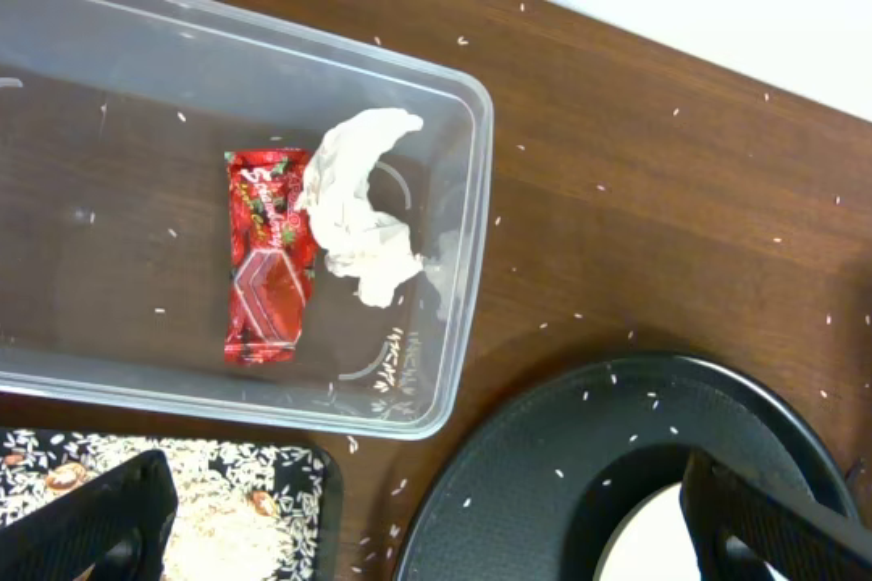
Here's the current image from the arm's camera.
If the red wrapper gets towed away from the middle of the image, which side goes last, right or left?

Right

Between the red wrapper and the image centre, which has the larger pixel x-coordinate, the centre or the object?

The centre

